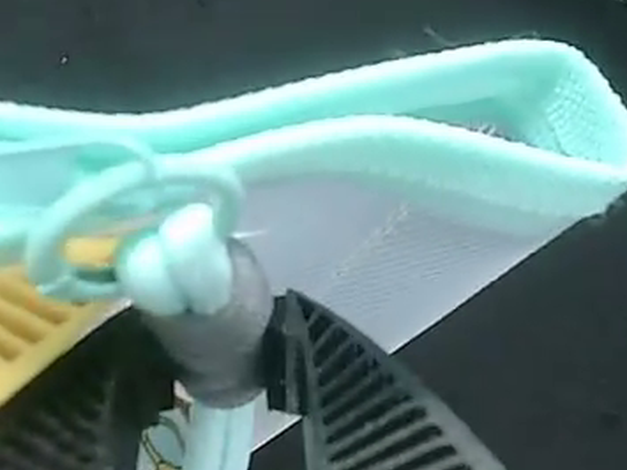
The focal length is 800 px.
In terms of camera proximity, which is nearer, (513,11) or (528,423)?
(528,423)

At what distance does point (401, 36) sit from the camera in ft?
1.38

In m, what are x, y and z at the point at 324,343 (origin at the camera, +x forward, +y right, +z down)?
(0.114, 0.001, 0.015)

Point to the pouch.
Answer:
[447,135]

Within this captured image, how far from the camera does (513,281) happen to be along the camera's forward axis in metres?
0.39

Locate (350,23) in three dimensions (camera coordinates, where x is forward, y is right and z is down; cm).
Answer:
(41.1, 1.9, -10.8)

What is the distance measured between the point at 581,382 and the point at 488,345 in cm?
4.9

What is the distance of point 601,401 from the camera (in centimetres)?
37.7

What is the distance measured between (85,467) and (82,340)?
23 millimetres

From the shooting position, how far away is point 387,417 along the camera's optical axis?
0.327ft

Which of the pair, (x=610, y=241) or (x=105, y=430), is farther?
(x=610, y=241)

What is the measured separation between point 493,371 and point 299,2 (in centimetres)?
20.2

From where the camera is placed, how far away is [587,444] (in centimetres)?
36.5

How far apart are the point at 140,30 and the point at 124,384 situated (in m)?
0.28

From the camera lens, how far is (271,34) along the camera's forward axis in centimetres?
38.9

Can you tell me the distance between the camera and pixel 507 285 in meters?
0.38

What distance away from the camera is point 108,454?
0.312ft

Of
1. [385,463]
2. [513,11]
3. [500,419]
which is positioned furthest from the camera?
[513,11]
